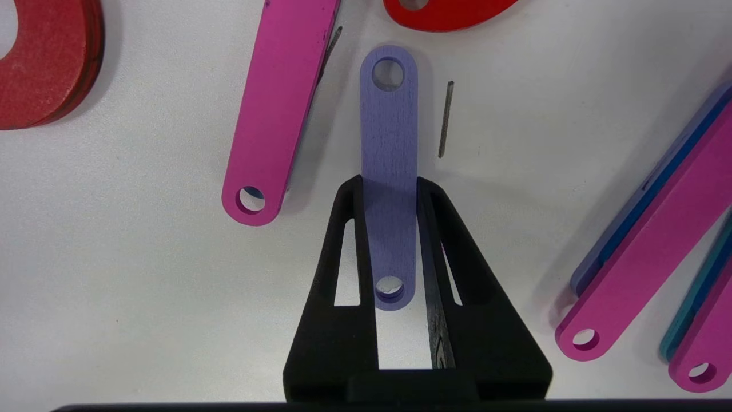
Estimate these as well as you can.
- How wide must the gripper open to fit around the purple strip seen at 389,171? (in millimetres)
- 17 millimetres.
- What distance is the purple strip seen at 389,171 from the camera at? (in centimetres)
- 11.7 centimetres.
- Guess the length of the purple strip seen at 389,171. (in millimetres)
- 88 millimetres.
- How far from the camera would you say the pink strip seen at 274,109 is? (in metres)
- 0.114 metres.
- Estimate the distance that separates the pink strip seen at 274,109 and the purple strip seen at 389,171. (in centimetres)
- 4.1 centimetres.
